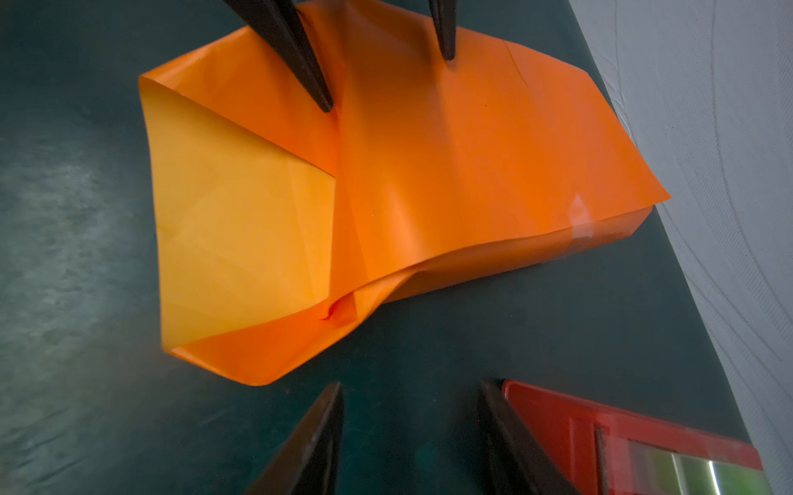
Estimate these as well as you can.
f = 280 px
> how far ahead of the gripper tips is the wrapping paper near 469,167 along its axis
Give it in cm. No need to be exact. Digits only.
6
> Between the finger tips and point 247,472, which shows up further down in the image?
point 247,472
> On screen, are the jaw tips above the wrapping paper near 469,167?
no
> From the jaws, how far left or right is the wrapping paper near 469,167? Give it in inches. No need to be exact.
right: 1
